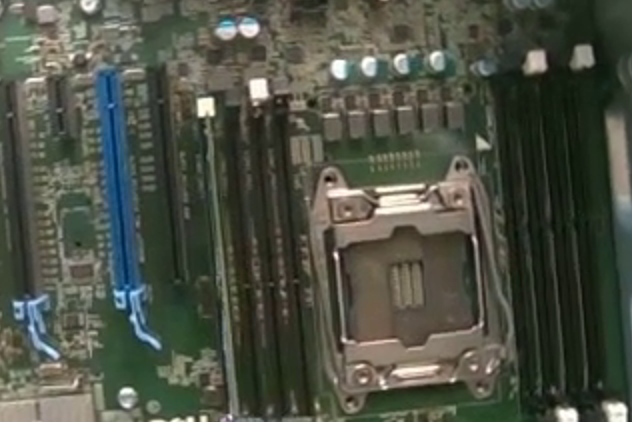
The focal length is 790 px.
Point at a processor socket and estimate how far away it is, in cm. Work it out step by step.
Position in the image: (407, 321)
Endpoints: (397, 186), (415, 385)
Size in the image = sqrt((415 - 397)^2 + (385 - 186)^2) = 200 px
True size: about 8.4 cm
Distance from the camera = focal length * true size / size in the image = 790 * 8.4 / 200 = 33.2 cm
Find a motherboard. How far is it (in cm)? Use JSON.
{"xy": [159, 203], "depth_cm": 33.3}
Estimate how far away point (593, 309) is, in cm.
33.7
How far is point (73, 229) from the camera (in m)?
0.333
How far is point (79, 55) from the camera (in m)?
0.330
